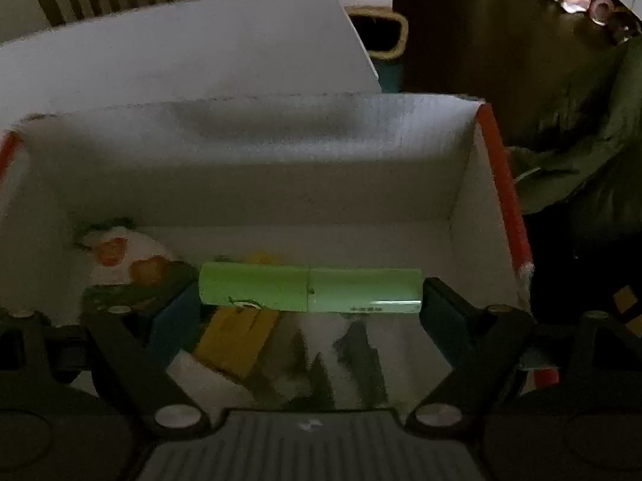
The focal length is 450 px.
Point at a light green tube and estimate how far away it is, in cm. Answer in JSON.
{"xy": [311, 289], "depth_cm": 13.0}
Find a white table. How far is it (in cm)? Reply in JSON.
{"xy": [136, 63], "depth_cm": 43.1}
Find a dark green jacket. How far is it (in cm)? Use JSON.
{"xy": [628, 128], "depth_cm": 43.0}
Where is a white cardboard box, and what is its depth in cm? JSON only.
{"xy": [254, 164], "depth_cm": 25.3}
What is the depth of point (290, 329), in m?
0.244
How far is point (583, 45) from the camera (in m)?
1.619
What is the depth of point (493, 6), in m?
1.818
